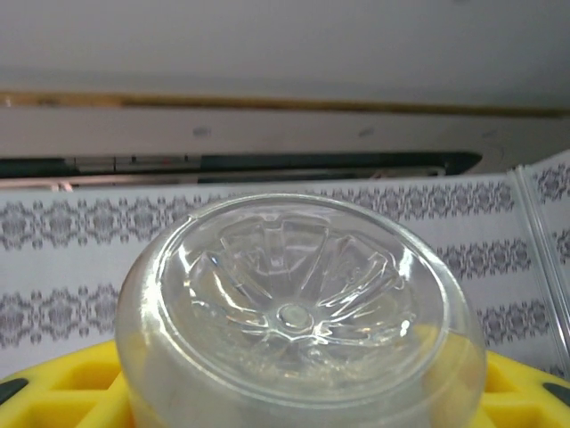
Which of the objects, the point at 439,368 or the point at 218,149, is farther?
the point at 218,149

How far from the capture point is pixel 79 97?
2.132 m

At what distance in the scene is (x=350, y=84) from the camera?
239.0cm

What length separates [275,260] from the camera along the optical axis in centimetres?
9.3

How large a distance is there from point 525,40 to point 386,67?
0.889 meters

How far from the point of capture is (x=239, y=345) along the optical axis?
0.220ft

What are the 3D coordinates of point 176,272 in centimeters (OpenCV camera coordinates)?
(-2.2, 1.2, 7.6)

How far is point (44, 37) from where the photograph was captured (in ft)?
5.474

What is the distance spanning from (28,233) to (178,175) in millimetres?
2818

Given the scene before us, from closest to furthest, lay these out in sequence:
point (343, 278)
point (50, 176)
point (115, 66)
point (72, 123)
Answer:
point (343, 278)
point (115, 66)
point (72, 123)
point (50, 176)

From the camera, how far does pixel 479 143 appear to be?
3.615 m

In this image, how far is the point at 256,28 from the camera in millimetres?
1810

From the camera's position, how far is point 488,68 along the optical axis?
7.920ft

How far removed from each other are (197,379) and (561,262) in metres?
0.918

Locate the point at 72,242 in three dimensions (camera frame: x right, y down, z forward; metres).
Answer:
(-0.315, 0.040, 0.530)

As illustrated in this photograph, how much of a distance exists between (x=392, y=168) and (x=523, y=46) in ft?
5.361

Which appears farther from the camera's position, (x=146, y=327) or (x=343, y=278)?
(x=343, y=278)
